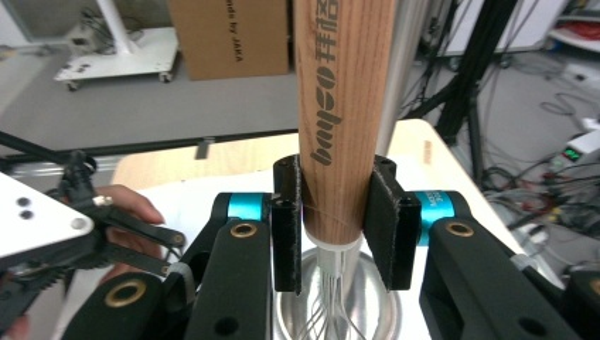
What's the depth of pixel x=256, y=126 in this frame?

~158.5 centimetres.

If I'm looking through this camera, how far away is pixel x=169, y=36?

~213.0 centimetres.

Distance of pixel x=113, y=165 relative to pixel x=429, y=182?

~135.5 centimetres.

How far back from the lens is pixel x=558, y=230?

~114.1 centimetres.

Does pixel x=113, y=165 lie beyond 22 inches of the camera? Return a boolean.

True

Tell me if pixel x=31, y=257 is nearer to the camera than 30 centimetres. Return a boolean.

True

